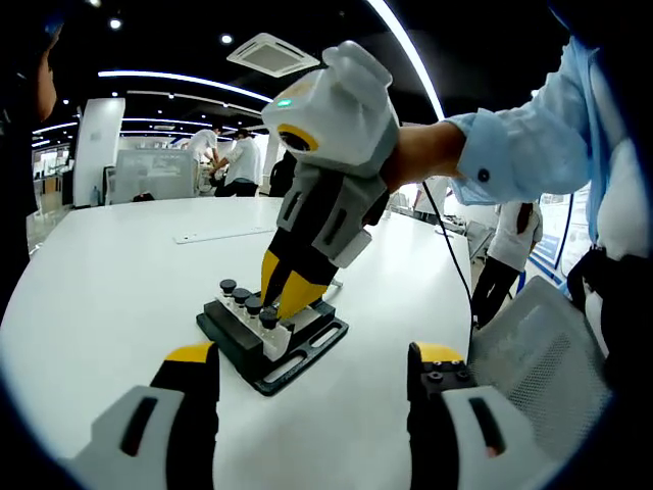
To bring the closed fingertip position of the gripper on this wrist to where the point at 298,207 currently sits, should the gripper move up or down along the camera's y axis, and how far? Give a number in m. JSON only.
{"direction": "up", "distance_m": 0.090}

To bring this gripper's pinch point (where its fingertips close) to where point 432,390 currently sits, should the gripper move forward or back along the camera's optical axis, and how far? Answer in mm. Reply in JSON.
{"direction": "back", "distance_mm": 55}

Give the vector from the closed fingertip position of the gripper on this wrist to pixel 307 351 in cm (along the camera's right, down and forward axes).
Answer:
(-1.7, 5.7, 10.4)

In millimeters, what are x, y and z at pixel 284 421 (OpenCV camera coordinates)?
(-30, 149, 139)

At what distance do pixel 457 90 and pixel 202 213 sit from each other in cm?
385.2

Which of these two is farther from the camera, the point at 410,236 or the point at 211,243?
the point at 410,236

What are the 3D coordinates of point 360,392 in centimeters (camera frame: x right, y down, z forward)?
(4.2, 14.7, 18.0)

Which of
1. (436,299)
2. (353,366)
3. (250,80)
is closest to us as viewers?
(353,366)

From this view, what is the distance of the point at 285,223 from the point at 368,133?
0.098 m

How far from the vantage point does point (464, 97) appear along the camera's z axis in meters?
2.298

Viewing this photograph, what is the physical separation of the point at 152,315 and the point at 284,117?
0.902 ft

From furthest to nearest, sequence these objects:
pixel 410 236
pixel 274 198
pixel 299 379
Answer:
pixel 274 198, pixel 410 236, pixel 299 379

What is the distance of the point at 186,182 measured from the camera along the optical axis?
38.13 inches

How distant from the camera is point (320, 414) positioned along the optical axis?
0.151 m

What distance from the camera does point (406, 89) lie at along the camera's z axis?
292.3 centimetres

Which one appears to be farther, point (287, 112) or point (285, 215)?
point (285, 215)

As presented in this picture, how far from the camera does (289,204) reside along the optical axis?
175 mm

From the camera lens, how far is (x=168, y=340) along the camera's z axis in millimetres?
183

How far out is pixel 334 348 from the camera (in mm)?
239

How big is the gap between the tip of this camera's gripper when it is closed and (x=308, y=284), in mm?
53

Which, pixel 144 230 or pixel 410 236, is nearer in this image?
pixel 144 230

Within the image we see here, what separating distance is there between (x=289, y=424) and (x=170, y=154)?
48.70 inches

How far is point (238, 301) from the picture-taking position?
0.196 m

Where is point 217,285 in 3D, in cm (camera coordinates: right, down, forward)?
(-16.3, 6.0, 31.4)

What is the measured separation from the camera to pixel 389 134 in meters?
0.119

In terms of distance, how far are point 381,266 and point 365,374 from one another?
35.0 cm

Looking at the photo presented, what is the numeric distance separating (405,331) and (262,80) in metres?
4.640
